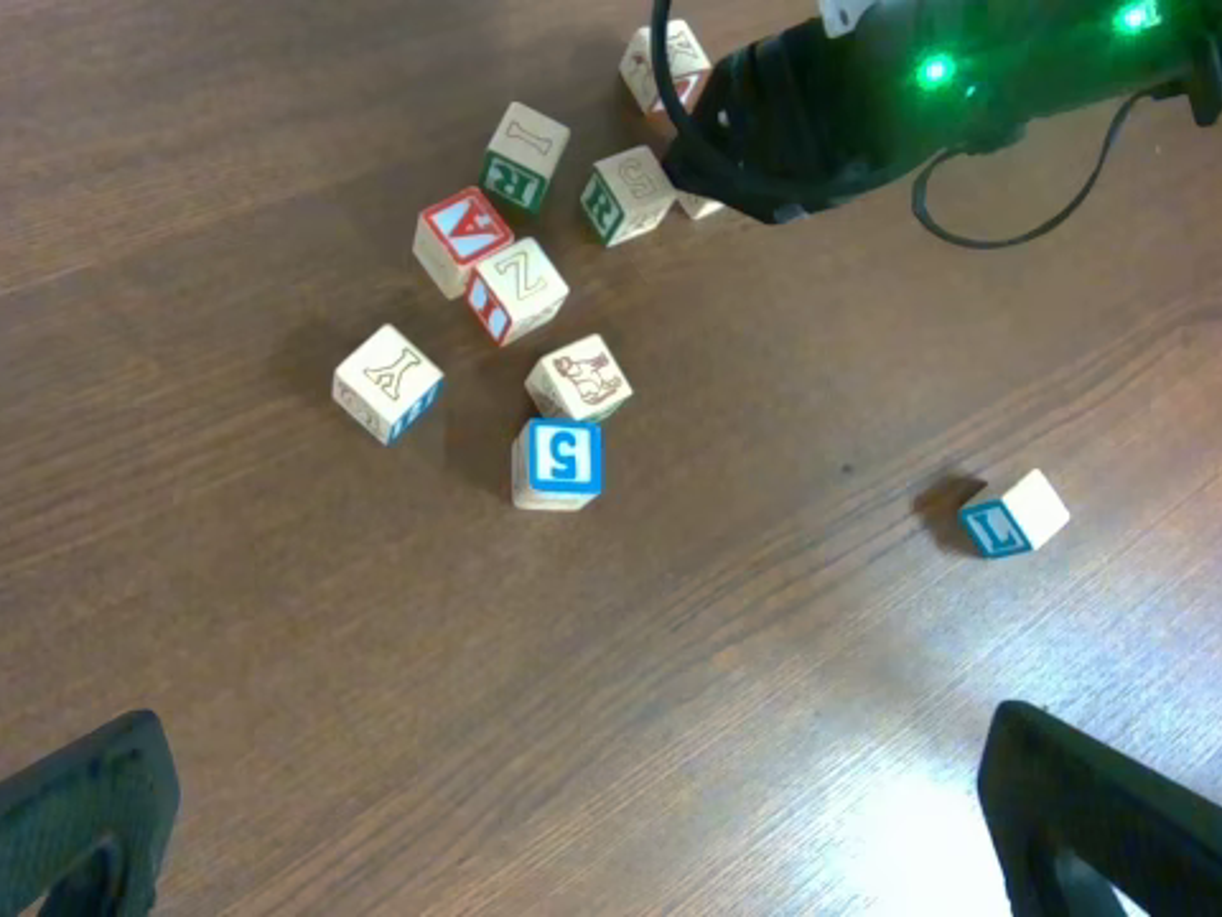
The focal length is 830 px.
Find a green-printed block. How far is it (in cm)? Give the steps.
Location: (515, 182)
Opposite edges: (484, 169), (543, 198)
Size in the image = √((543 - 484)² + (198 - 169)²) = 66 px
Real size ≈ 3.0 cm
Depth = focal length × real size / size in the image = 830 × 3.0 / 66 = 37.7 cm
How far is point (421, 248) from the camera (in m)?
0.361
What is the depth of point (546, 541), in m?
0.351
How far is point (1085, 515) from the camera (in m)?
0.441
